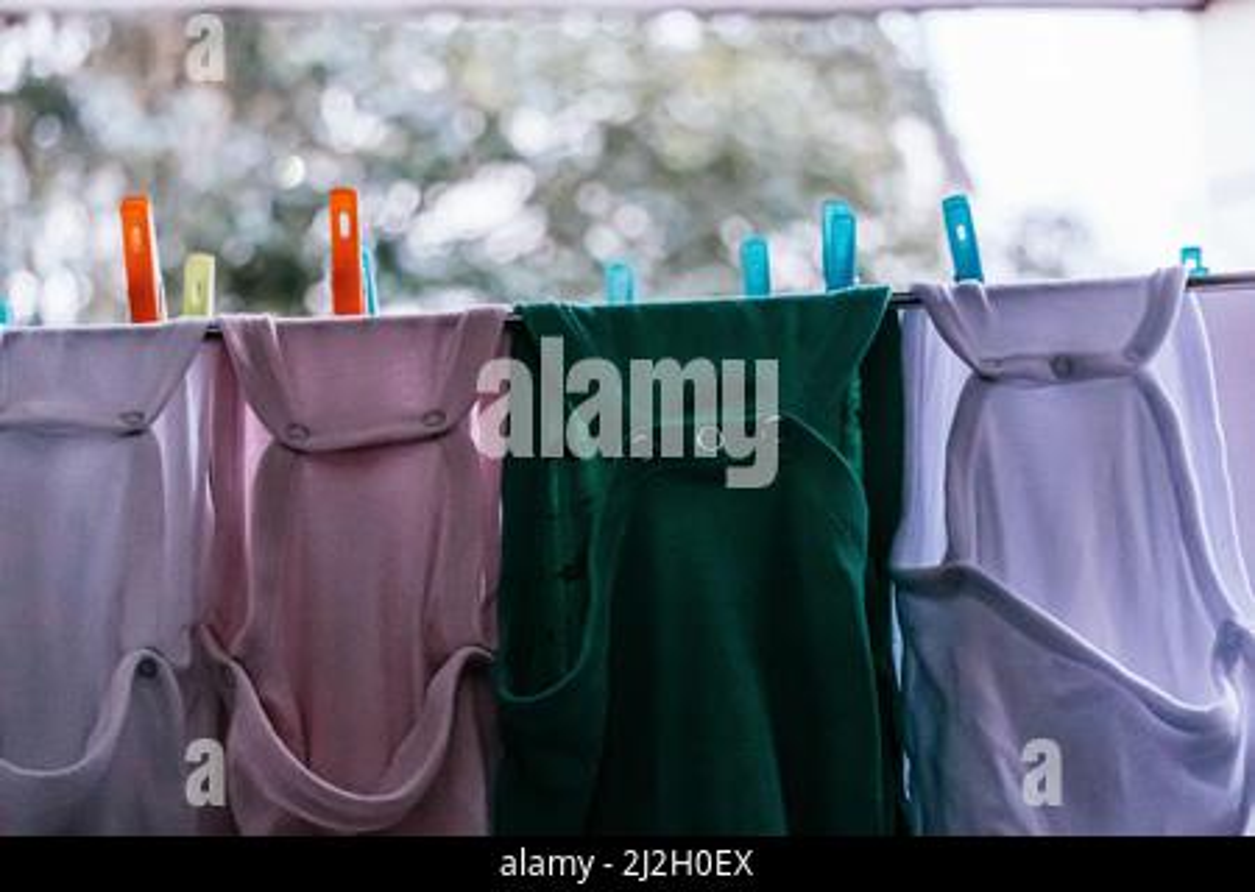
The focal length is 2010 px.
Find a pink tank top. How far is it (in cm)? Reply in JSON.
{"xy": [355, 575], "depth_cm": 91.0}
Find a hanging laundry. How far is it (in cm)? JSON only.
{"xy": [704, 572], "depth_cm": 88.9}
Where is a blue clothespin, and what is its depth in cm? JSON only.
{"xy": [838, 246], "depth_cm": 93.4}
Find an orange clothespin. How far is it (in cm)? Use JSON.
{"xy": [140, 260], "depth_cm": 92.9}
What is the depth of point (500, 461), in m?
0.926
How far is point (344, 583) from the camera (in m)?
0.910
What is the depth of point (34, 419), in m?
0.915
